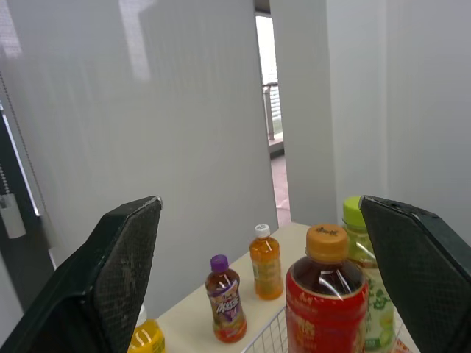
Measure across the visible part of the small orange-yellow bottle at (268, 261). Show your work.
Physical size ≈ 5.1 cm
Endpoints: (252, 263), (279, 260)
Size in the image = √((279 - 252)² + (263 - 260)²) = 27 px
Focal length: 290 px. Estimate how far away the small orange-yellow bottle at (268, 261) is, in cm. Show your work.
Distance from the camera = focal length · physical size / size in the image = 290 · 5.1 / 27 = 54.8 cm
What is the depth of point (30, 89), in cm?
50.8
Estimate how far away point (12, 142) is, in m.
0.50
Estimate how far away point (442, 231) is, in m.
0.07
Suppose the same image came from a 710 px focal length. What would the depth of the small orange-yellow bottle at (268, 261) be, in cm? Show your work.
Distance from the camera = focal length · physical size / size in the image = 710 · 5.1 / 27 = 134.1 cm
